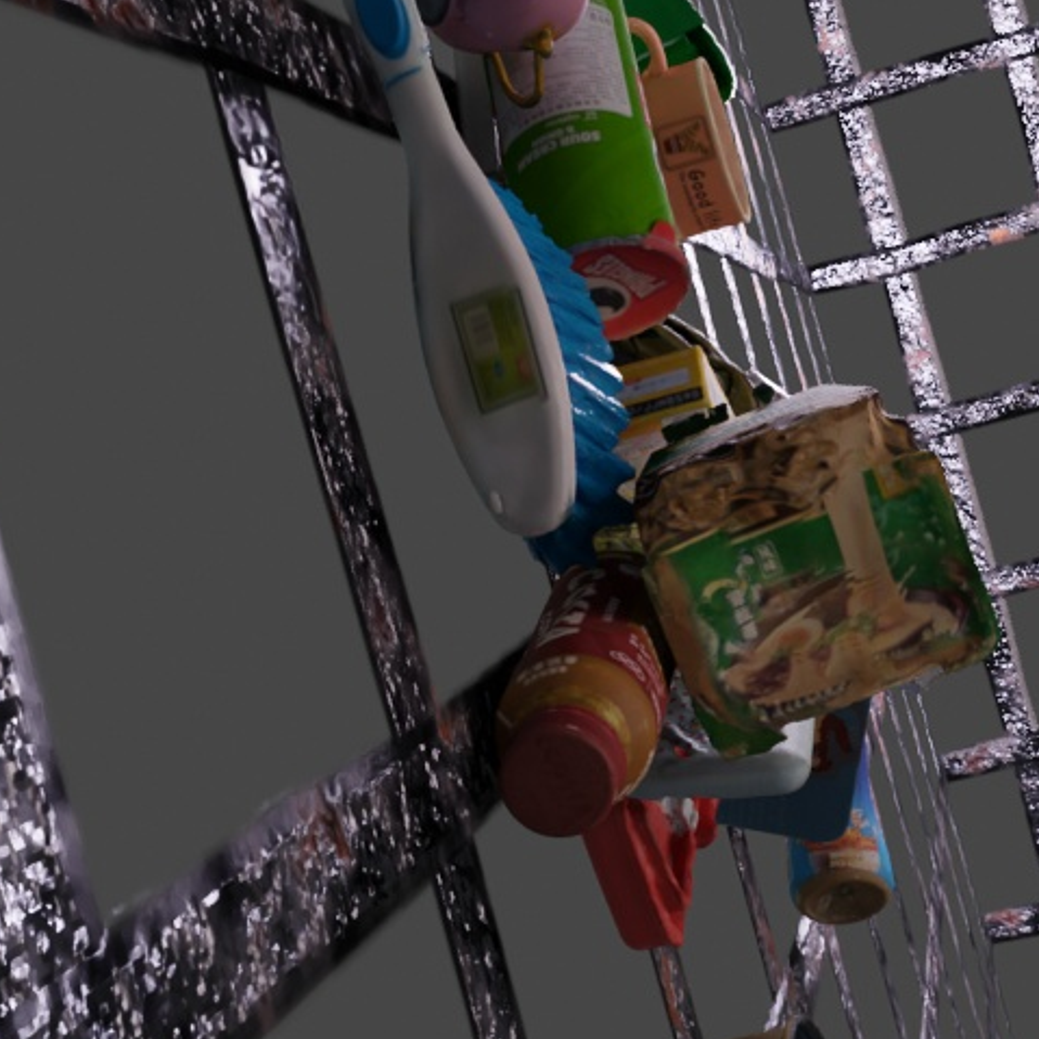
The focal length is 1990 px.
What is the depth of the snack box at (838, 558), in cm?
77.7
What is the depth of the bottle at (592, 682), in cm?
72.8
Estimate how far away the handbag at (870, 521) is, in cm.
130.6
